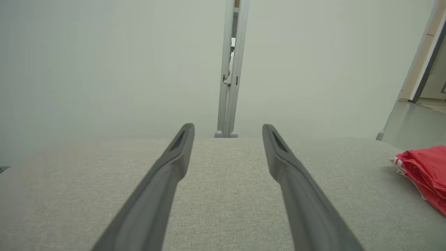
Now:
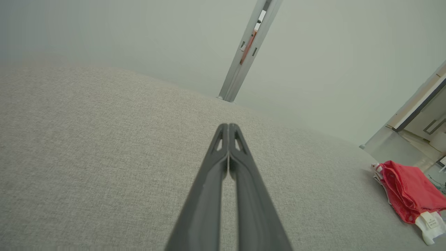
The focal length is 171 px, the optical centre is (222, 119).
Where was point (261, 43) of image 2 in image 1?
[240, 70]
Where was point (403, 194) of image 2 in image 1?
[435, 185]
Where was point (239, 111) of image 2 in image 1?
[234, 145]
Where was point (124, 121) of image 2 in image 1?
[116, 200]
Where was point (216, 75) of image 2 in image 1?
[208, 112]
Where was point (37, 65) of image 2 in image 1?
[34, 164]
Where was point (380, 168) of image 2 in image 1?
[400, 162]
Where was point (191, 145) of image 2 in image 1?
[185, 205]
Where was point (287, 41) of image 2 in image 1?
[264, 60]
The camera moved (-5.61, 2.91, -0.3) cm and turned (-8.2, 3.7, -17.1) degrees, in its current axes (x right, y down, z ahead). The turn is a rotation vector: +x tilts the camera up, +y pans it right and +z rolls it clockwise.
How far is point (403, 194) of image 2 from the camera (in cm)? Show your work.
Same point in image 1: (435, 185)
Lens distortion: too large to triangulate
Depth ≈ 34.9 cm
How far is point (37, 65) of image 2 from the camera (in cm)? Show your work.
Same point in image 1: (34, 164)
Lens distortion: too large to triangulate
Depth ≈ 31.0 cm
